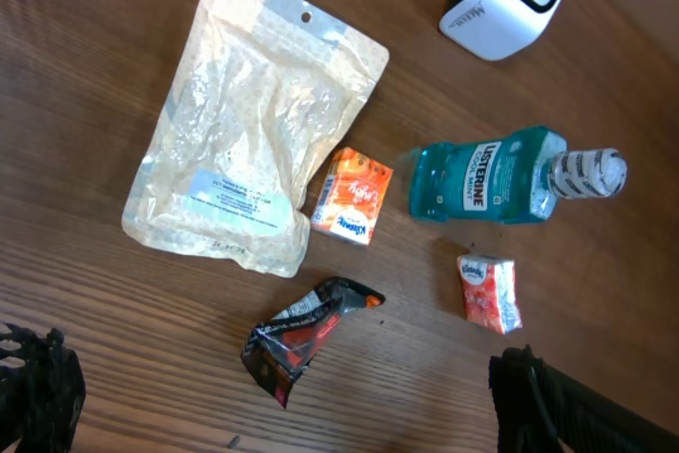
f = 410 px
Q: Is the gripper pointing at the white pouch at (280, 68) tightly enough, meaning within 2 cm? Answer yes or no.
A: no
Q: Can you confirm the white barcode scanner lies to the right of the end effector? Answer yes or no.
A: yes
Q: Robot self-check: advance 53 cm in gripper direction; still short of the bottle? Answer yes or no.
A: no
Q: To center the gripper on the bottle, go left or right?
A: From what I can see, right.
Q: Would moving the gripper 60 cm in its pointing direction leave it still before the white barcode scanner? Answer yes or no.
A: no
